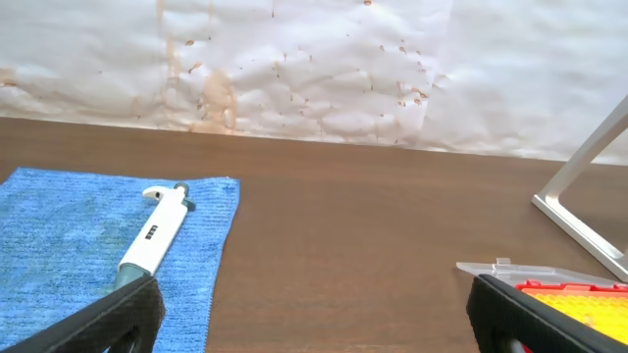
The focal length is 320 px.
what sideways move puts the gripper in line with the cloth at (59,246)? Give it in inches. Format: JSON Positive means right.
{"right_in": -10.3}
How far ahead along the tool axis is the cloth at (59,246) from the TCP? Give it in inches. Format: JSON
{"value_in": 6.6}
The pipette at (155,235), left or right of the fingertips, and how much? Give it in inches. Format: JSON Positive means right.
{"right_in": -6.4}
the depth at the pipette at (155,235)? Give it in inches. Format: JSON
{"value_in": 12.5}
